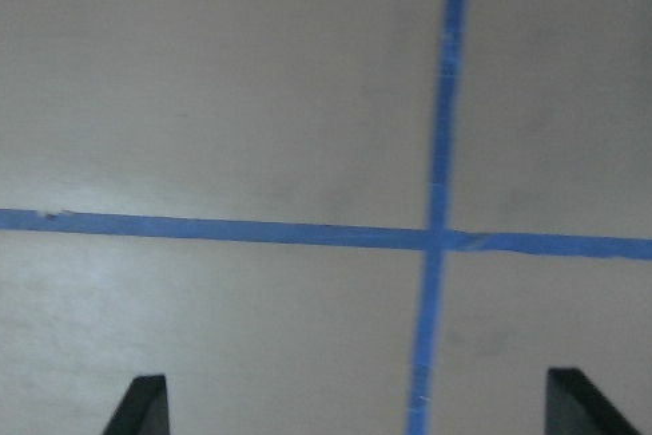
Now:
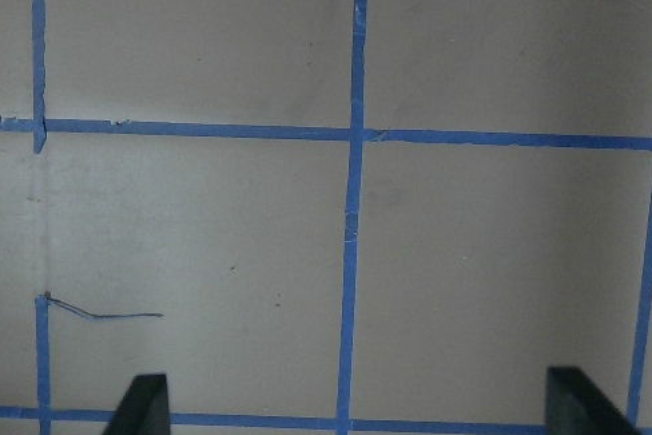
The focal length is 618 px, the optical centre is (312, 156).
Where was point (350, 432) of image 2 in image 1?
out of view
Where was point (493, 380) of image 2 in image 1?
out of view
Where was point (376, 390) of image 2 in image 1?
out of view
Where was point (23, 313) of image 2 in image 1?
out of view
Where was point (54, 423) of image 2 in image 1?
out of view
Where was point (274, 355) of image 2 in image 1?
out of view
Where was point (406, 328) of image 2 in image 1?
out of view
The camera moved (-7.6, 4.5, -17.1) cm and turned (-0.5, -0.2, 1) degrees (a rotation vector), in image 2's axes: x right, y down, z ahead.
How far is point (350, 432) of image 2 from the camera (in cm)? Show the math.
In image 1: out of view, so can't triangulate
Depth by eye ≈ 51.1 cm
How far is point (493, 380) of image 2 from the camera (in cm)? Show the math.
In image 1: out of view, so can't triangulate
Depth by eye ≈ 50.5 cm
